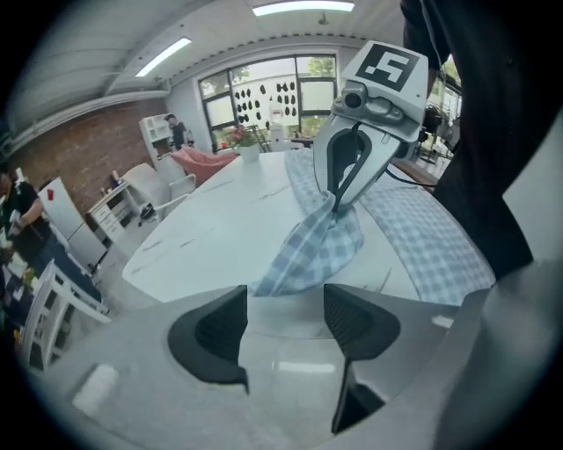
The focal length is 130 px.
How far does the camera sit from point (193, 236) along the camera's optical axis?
20.8 cm

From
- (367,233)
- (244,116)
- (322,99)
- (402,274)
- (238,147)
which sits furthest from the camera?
(244,116)

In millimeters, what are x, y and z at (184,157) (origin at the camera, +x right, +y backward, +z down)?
(-1034, -1100, -646)

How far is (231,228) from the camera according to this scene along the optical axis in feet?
0.716

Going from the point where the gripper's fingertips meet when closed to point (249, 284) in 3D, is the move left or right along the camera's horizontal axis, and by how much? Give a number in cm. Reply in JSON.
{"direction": "left", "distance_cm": 4.8}

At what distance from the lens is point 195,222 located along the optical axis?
0.240 meters

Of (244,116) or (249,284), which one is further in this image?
(244,116)

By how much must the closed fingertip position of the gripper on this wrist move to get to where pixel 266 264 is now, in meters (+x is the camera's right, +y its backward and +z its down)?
(-0.030, -0.049, 0.002)

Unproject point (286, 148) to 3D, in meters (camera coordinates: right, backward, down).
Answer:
(0.038, -3.083, -1.812)

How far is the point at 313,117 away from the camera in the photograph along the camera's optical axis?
2847 mm

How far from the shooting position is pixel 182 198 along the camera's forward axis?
77.4 centimetres

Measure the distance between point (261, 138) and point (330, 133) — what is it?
3.683 m

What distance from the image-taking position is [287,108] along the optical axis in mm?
2790

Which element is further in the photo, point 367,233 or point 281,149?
point 281,149

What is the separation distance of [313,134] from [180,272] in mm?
3869

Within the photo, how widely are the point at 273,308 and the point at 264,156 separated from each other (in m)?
0.596

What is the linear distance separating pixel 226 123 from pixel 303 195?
4.257 m

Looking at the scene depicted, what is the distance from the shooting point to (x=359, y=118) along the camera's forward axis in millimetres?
114

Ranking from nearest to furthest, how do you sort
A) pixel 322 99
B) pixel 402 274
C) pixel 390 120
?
pixel 390 120 < pixel 402 274 < pixel 322 99

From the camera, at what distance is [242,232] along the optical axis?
0.208 meters

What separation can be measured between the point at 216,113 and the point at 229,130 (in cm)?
63.1

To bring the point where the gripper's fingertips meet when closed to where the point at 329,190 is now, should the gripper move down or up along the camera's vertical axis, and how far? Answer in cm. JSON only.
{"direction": "up", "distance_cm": 8.6}

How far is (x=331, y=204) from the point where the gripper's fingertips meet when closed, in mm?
81

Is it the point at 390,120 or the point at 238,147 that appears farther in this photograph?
the point at 238,147

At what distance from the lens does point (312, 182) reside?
1.048 feet

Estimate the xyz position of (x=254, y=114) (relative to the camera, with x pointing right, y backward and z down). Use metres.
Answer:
(-0.802, -2.941, -2.821)

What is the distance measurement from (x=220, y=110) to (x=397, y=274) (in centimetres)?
460.3
